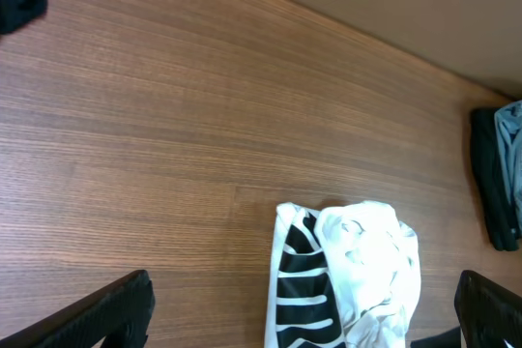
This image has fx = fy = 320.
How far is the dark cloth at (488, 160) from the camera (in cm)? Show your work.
True size ≈ 27.0 cm
Endpoints: (479, 108), (504, 249)
Size in pixels = √((504 - 479)² + (249 - 108)²) = 143 px
Depth = focal length · true size / size in pixels = 320 · 27.0 / 143 = 60.4 cm
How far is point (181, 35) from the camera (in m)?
0.377
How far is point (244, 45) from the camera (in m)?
0.414
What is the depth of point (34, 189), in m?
0.293
